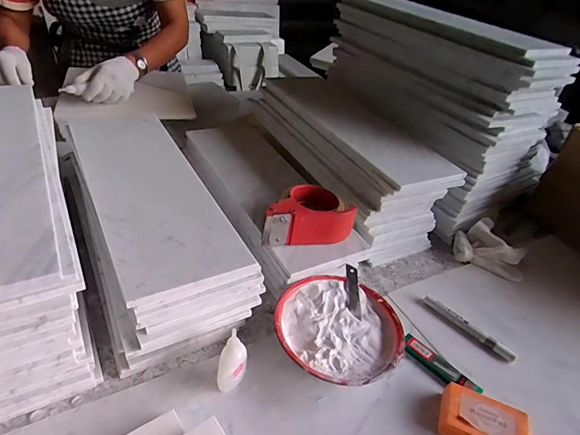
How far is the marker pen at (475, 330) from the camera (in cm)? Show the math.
Opposite edges: (424, 297), (514, 360)
True size parallel to the image plane ≈ 16.8 cm
Size in the image = √((514 - 424)² + (360 - 297)²) = 110 px
Focal length ≈ 390 px
Depth = focal length × true size / size in the image = 390 × 16.8 / 110 = 59.6 cm
